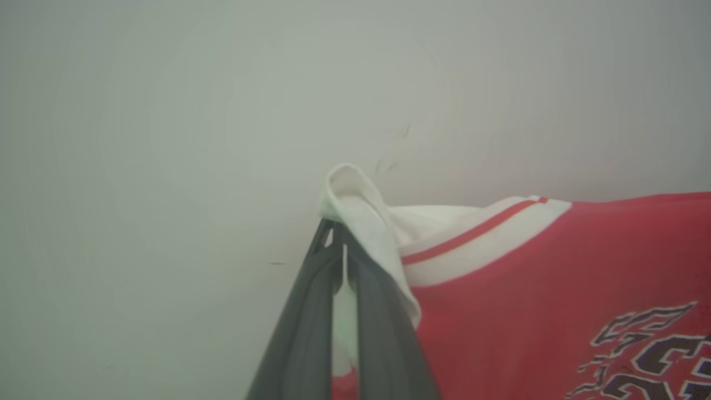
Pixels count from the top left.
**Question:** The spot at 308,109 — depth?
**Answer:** ~22.4cm

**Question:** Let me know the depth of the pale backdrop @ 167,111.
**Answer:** ~22.1cm

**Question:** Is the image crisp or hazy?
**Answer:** Hazy

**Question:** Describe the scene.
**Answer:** A dark two-fingered gripper reaches up from the bottom of the view, with white fabric trim bunched at its tips. The trim belongs to a red garment with white and red striped edging and dark, white-outlined lettering at the lower right. Behind it is a plain, pale grey-green surface with a few faint marks.

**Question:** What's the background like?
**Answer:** Plain, pale surface with faint marks

